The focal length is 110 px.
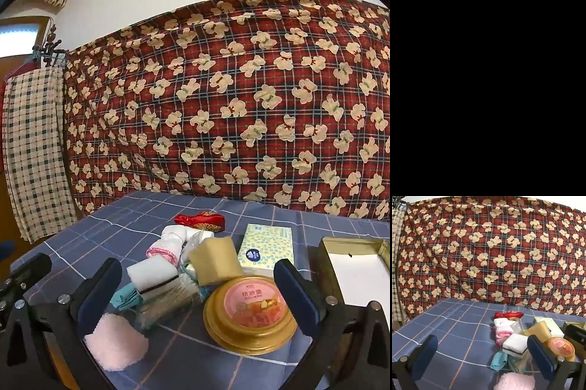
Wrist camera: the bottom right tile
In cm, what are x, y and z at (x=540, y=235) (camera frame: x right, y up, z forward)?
(30.7, 34.5, 51.9)

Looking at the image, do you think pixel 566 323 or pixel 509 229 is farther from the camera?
pixel 509 229

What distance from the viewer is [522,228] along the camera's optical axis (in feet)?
1.749

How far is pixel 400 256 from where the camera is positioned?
0.615 metres

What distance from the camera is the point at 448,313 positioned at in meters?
0.461

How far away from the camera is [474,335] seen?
33.1 cm

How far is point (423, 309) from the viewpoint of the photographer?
71.9cm

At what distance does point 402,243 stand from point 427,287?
18.13 inches

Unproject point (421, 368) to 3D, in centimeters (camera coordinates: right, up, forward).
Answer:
(-5.3, -5.8, 5.6)

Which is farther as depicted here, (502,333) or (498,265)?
(498,265)

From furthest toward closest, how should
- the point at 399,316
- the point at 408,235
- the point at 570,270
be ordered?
the point at 399,316, the point at 408,235, the point at 570,270

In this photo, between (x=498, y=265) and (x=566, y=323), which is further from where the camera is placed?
(x=498, y=265)

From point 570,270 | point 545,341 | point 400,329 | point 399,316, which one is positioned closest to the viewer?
point 545,341

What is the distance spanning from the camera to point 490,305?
624 mm

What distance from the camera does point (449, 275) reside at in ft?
2.089

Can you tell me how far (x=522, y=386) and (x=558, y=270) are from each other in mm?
634

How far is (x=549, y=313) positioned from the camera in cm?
59.5

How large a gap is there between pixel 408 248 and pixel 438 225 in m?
0.305

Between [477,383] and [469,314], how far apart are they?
33.2cm

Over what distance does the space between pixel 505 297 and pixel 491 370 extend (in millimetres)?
464

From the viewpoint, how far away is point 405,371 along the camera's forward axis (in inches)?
1.58

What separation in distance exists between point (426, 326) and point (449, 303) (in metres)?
0.253

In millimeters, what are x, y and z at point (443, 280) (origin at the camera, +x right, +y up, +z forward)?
(-298, 85, 670)
